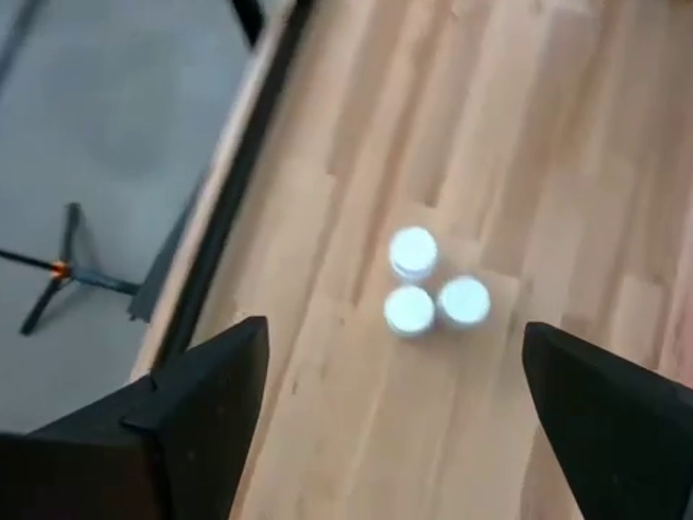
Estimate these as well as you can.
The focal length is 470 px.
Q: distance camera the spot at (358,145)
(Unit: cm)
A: 47.3
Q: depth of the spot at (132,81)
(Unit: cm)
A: 153.9
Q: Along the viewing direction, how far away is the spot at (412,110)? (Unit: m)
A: 0.475
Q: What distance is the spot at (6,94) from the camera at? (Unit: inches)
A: 62.3
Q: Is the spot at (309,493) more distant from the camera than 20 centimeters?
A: Yes.
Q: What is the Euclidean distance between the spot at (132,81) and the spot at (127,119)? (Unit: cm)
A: 13.5
